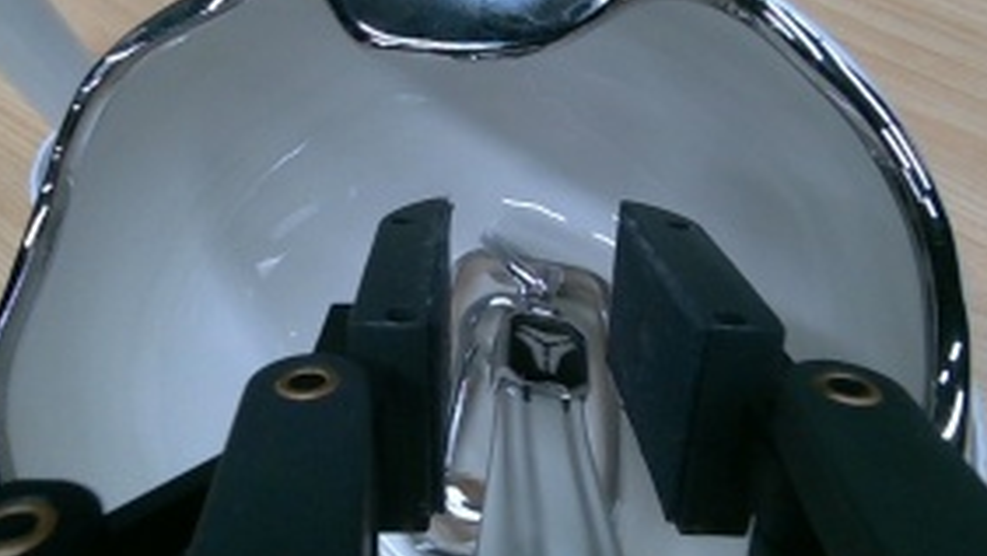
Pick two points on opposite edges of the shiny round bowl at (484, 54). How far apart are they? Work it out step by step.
Real span ≈ 12.4 cm
Edge pixels: (32, 221), (919, 159)
Span in pixels = √((919 - 32)² + (221 - 159)²) = 889 px
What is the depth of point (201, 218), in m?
0.152
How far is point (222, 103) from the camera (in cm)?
13.4
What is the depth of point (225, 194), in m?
0.153
